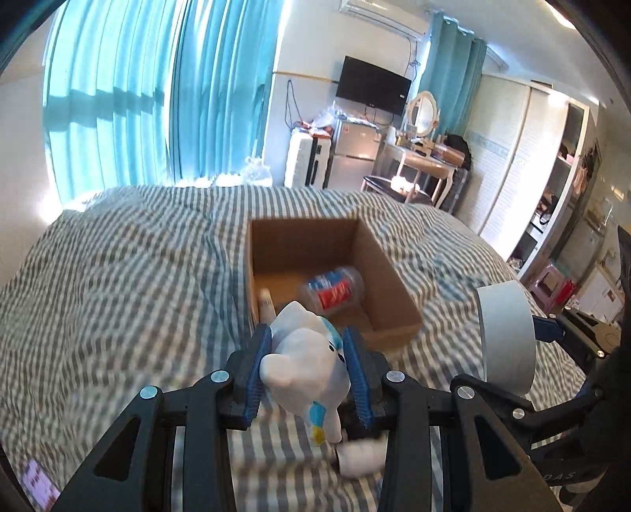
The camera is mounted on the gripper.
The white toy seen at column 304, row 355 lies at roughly 10 centimeters from the camera.
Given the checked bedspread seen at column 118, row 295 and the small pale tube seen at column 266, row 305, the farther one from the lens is the small pale tube.
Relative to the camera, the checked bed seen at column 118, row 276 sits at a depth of 28 centimeters.
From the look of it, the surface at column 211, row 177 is 216 centimeters from the camera.
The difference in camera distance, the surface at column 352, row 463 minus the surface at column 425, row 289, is -24 centimeters.
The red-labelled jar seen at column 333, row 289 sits 34 centimeters from the camera.
